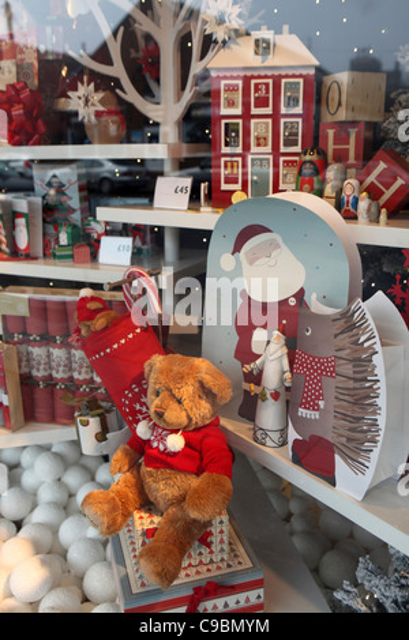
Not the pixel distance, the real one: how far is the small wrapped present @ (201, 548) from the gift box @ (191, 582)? The distance is about 4.4 centimetres.
